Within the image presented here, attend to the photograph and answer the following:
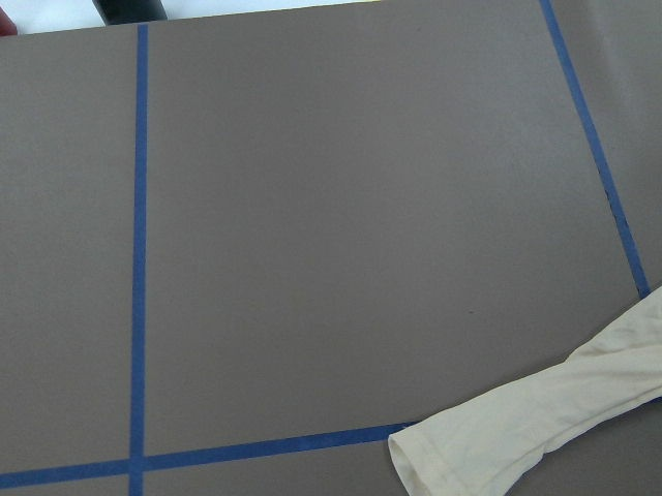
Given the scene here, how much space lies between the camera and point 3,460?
1.120 ft

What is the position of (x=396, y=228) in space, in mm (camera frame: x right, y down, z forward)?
(55, -18, 403)

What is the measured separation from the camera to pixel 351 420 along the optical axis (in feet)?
1.16

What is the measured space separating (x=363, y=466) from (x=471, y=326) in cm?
13.3

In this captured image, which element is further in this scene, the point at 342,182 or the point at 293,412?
the point at 342,182

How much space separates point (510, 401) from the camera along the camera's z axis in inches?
13.81

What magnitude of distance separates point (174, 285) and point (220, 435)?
12.1cm

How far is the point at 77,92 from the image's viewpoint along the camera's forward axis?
0.44 m

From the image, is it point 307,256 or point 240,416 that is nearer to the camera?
point 240,416

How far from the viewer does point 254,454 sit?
1.135ft

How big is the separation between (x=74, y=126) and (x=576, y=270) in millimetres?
450

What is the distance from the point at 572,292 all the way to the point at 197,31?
1.360 ft

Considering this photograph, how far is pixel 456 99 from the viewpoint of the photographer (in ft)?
1.46

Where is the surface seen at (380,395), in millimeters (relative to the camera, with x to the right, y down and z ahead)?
(36, 108, 360)

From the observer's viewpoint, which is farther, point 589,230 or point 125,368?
point 589,230

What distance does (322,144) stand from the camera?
0.43 m

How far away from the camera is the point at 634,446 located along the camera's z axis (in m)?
0.35

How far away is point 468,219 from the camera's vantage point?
40.7cm

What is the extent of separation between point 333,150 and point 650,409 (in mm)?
323

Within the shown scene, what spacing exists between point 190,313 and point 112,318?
61 mm

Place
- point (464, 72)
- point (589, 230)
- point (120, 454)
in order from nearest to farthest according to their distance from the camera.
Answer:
1. point (120, 454)
2. point (589, 230)
3. point (464, 72)

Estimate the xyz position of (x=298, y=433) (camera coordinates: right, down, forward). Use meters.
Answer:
(-0.024, 0.133, 0.351)

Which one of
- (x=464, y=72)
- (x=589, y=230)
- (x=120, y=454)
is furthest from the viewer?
(x=464, y=72)
